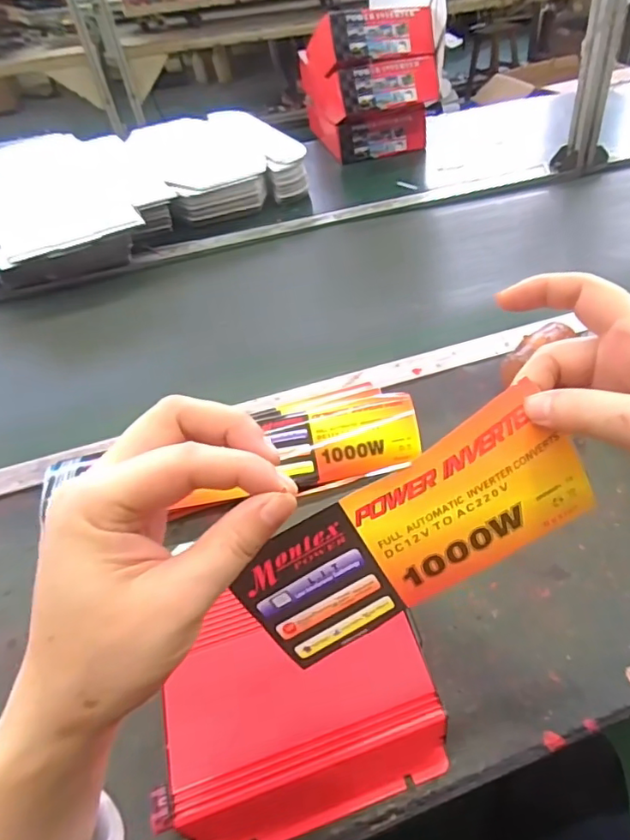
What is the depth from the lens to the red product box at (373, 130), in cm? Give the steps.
Edges: (309, 127), (426, 129)
Physical size parallel to the image plane ≈ 25.0 cm
Size in the image = √((426 - 309)² + (129 - 127)²) = 117 px
Focal length ≈ 560 px
Depth = focal length × physical size / size in the image = 560 × 25.0 / 117 = 119.7 cm
